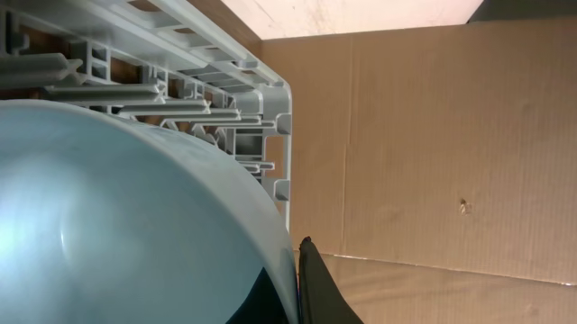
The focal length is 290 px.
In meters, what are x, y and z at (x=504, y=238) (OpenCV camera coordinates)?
(0.351, 0.125, 0.465)

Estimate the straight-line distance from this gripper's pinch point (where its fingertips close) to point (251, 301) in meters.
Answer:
0.033

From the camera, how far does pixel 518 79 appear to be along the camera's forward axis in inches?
17.63

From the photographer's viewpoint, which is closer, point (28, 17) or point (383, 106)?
point (28, 17)

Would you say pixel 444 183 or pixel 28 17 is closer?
pixel 28 17

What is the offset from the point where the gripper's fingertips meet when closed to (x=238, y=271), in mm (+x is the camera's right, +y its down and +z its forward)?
(-18, 7, 16)

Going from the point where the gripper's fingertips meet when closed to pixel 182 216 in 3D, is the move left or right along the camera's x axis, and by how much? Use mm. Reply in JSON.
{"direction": "left", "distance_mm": 39}

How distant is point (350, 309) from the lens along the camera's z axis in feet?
0.200

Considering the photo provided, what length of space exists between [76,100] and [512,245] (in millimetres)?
594

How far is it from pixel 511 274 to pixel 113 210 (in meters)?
0.578

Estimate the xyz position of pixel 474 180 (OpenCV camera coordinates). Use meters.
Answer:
(0.308, 0.033, 0.474)

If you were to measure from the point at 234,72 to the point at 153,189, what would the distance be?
0.235 metres

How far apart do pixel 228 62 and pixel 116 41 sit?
3.93 inches

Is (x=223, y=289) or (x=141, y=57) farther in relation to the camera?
(x=141, y=57)

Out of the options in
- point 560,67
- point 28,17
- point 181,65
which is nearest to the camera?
point 28,17

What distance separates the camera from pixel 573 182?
1.425ft

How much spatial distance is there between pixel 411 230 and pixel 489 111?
0.763 ft

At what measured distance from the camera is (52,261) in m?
0.119

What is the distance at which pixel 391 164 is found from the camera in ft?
1.682

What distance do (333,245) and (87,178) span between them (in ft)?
1.622

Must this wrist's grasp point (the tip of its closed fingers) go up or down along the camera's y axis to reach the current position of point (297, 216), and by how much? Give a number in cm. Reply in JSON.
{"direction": "down", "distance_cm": 7.4}

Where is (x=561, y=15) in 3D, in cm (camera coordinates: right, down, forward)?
(40.5, -21.3, 42.8)

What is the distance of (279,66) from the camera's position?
0.569 m

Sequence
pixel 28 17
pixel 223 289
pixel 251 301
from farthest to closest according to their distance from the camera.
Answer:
pixel 28 17 → pixel 223 289 → pixel 251 301

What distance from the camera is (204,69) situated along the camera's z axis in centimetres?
29.7

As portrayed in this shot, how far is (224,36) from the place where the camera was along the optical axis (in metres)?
0.235

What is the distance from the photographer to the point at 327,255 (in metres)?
0.555
